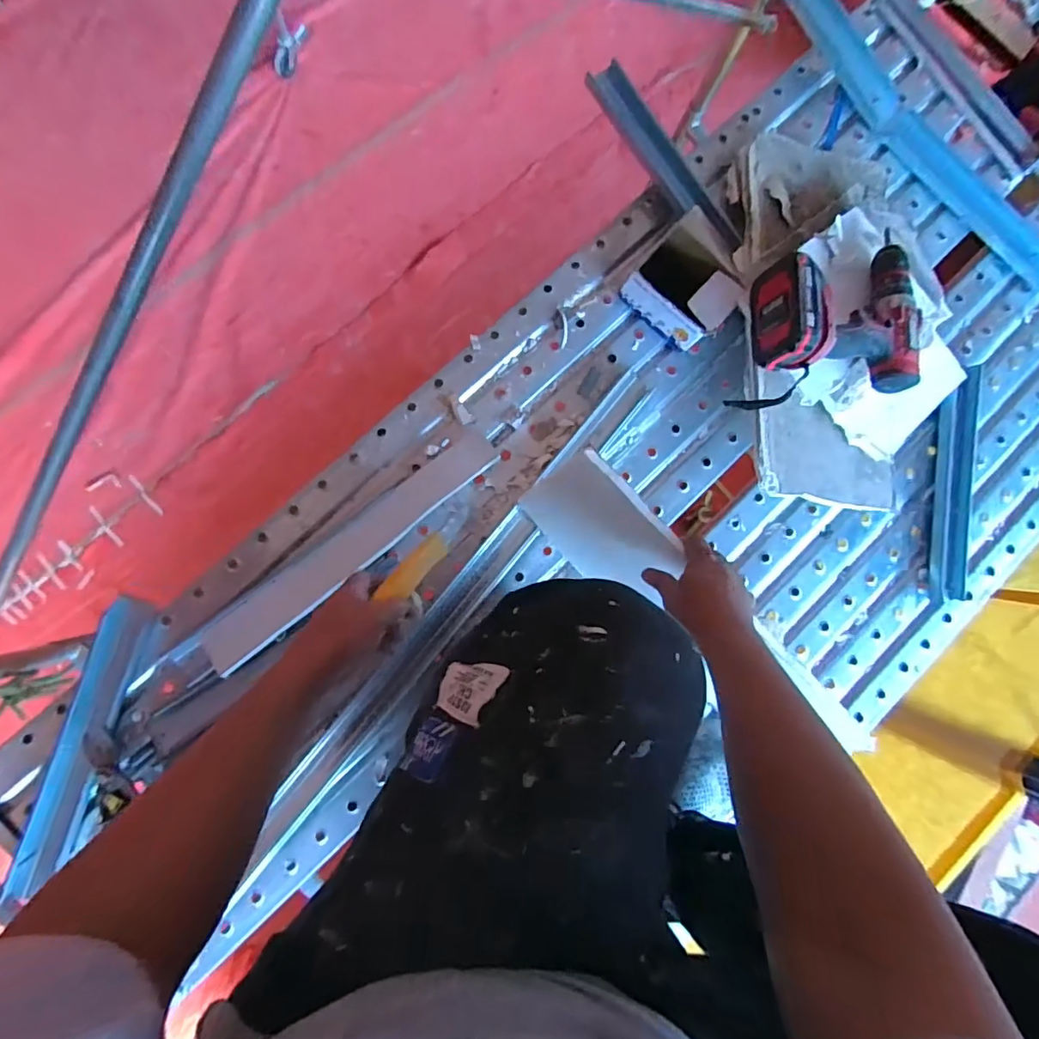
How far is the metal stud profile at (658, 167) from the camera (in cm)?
76.5
